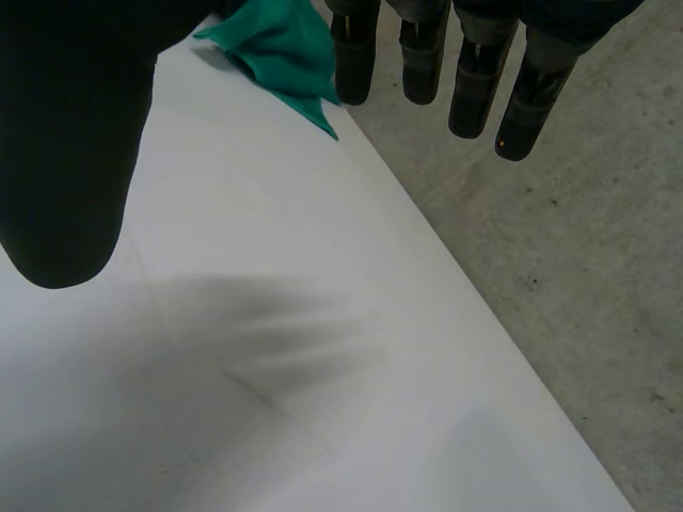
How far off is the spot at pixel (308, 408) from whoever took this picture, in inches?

Approximately 9.4 inches

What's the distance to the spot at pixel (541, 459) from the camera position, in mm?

Approximately 420 millimetres

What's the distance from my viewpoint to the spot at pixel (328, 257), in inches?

Approximately 14.5 inches

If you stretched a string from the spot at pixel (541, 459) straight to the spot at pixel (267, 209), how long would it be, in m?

Approximately 0.367 metres

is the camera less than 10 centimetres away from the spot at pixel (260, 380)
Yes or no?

No

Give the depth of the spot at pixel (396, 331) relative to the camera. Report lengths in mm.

Approximately 369 millimetres

